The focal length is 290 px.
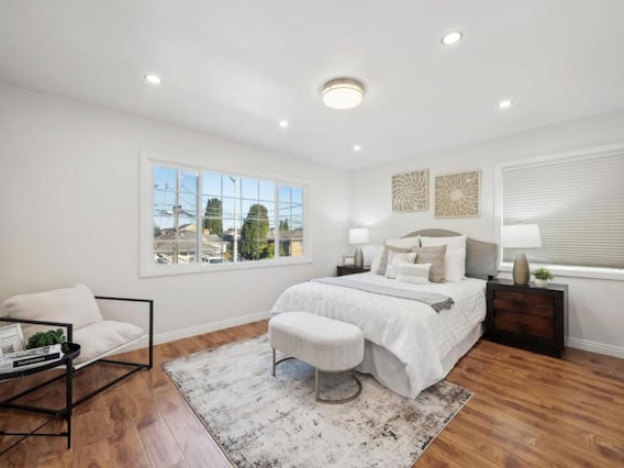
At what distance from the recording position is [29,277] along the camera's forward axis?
263 cm

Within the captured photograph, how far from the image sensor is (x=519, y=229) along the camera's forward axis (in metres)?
2.99

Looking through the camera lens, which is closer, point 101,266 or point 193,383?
point 193,383

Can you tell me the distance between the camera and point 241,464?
5.14 ft

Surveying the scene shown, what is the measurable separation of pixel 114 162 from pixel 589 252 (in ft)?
16.7

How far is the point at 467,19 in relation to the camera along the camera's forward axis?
163 centimetres

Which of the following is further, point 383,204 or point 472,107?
point 383,204

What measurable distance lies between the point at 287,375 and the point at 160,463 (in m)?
1.10

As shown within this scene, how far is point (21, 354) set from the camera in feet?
5.98

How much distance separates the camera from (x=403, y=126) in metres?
3.30

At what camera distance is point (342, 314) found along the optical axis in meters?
2.54

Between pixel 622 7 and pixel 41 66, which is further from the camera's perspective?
pixel 41 66

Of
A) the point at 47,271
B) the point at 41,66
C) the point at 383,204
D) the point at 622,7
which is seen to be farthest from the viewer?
the point at 383,204

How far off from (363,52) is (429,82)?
2.34 ft

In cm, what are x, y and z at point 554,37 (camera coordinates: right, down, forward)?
(155, -125, 175)

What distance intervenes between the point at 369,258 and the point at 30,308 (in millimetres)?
4271

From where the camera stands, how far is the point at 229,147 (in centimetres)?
384

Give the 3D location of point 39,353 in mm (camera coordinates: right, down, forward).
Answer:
(-1654, 725, 1834)

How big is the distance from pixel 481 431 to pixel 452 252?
2.11 m

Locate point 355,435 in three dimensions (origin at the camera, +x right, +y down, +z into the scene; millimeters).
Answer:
(271, 1231, 1739)

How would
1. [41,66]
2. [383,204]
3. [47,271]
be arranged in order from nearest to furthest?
[41,66] → [47,271] → [383,204]

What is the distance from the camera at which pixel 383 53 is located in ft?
6.45

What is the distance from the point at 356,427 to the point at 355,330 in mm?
639
